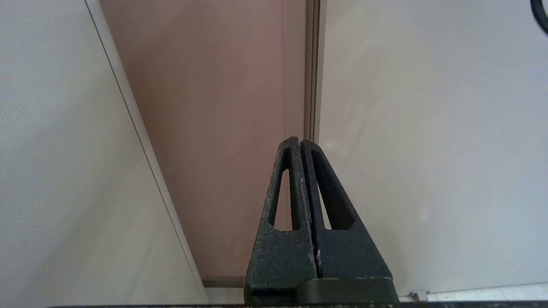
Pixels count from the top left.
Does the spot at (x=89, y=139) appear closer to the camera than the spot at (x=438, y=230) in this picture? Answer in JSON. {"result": true}
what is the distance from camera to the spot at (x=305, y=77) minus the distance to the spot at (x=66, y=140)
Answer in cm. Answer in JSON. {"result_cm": 15.5}
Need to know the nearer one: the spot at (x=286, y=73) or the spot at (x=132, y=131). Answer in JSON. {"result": "spot at (x=132, y=131)"}
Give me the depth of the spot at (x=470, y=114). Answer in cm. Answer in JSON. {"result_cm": 45.8}
